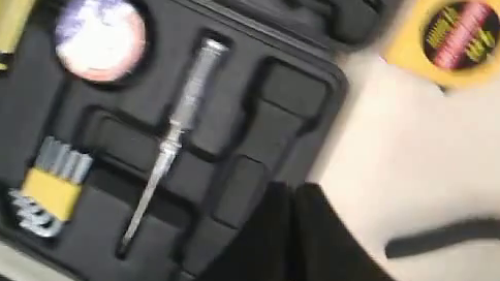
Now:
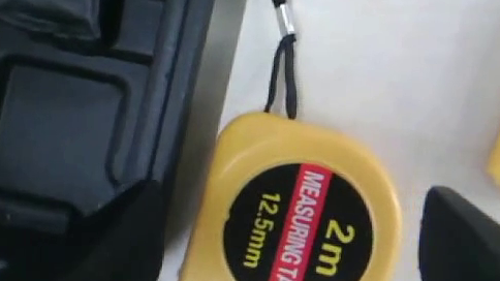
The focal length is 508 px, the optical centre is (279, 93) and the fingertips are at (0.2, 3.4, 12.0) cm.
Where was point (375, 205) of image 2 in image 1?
out of view
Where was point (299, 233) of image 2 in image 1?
[461, 32]
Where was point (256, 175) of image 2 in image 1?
[447, 1]
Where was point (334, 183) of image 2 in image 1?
[487, 11]
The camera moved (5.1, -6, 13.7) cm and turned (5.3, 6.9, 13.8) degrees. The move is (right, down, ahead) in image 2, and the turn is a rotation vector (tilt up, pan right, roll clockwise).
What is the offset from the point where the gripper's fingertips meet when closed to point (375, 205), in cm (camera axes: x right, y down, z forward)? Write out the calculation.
Same point in image 1: out of view, so can't triangulate
Depth ≈ 14.0 cm
Right of the camera = (x - centre x) * depth / focal length = (375 - 279) * 14.0 / 508 = 2.6 cm
Down from the camera = (y - centre y) * depth / focal length = (205 - 93) * 14.0 / 508 = 3.1 cm
From the fingertips = (right, down, depth) - fingertips = (2.6, 3.1, 14.0) - (0.2, 3.4, 12.0) = (2.4, -0.3, 2.0) cm
Between the fingers? no
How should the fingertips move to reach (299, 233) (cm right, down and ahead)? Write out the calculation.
Same point in image 1: (461, 32)
Lens distortion: small
Corrected for the turn = (461, 32) rotated by (-5.3, -6.9, -13.8) degrees = (380, 47)
Shift in y = 47 - 233 = -186 px
Pixels from centre = 47 - 93 = -46 px
Depth = (focal length * move down - pixels from centre * move ahead) / shift = (508 * (-6) - (-46) * 13.7) / (-186) = (-3048 - (-630.2)) / (-186) = -2417.8 / (-186) = 13.0 cm
Right of the camera = (x - centre x) * depth / focal length = (299 - 279) * 13.0 / 508 = 0.5 cm
Down from the camera = (y - centre y) * depth / focal length = (233 - 93) * 13.0 / 508 = 3.6 cm
From the fingertips = (right, down, depth) - fingertips = (0.5, 3.6, 13.0) - (0.2, 3.4, 12.0) = (0.3, 0.2, 1.0) cm
Between the fingers? maybe
